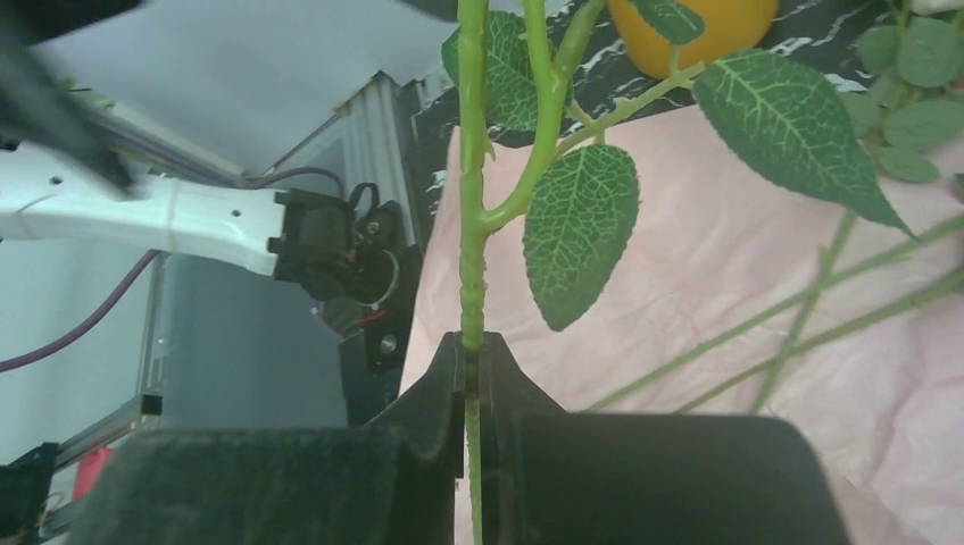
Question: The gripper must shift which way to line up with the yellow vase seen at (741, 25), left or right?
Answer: right

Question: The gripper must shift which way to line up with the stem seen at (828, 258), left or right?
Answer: right

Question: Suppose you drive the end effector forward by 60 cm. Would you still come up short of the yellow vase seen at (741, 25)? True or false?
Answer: false

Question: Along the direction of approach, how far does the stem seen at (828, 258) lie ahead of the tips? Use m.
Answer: 0.131

